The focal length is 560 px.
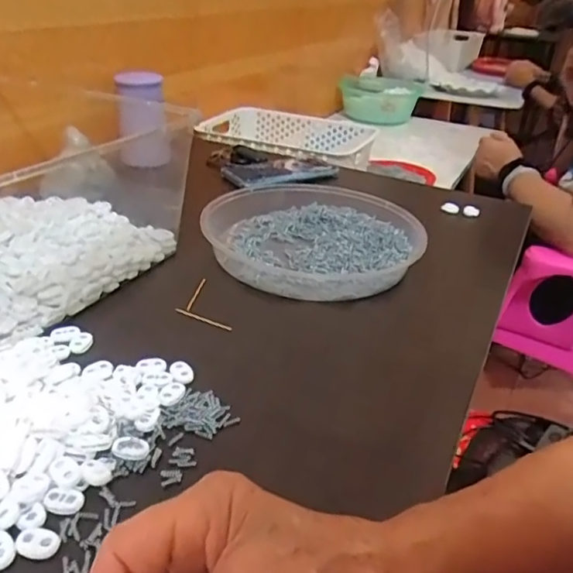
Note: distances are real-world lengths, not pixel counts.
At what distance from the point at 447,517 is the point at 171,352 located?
25.7cm

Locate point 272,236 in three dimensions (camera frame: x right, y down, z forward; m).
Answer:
(-0.016, -0.057, 0.635)

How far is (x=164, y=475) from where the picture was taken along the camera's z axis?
0.339m

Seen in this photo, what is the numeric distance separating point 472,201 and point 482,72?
5.964 feet

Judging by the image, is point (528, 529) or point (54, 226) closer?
point (528, 529)

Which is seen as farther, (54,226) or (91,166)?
(91,166)

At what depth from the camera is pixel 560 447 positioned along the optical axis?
31.2 centimetres

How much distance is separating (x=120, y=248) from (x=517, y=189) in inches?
31.36

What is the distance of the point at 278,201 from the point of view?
2.236 feet

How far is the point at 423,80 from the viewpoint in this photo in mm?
1827

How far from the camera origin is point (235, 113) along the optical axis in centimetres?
114.9

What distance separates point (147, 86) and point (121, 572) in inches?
28.59

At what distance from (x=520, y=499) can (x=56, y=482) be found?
248 mm

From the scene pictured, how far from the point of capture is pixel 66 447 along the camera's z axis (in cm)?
33.5

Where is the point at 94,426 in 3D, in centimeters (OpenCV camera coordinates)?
(-11.9, 8.7, 34.7)

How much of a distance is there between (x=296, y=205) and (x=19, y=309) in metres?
0.347

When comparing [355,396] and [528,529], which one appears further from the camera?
[355,396]

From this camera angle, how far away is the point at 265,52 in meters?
1.422

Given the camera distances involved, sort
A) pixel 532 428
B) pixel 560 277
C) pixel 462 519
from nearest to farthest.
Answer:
pixel 462 519, pixel 532 428, pixel 560 277

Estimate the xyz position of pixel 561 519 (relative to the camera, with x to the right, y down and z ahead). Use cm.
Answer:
(12.8, 10.9, 26.0)

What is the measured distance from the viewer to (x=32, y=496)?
30.8 cm

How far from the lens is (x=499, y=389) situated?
1.591 meters

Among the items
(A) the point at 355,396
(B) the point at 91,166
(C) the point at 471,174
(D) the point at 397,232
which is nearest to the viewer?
(A) the point at 355,396
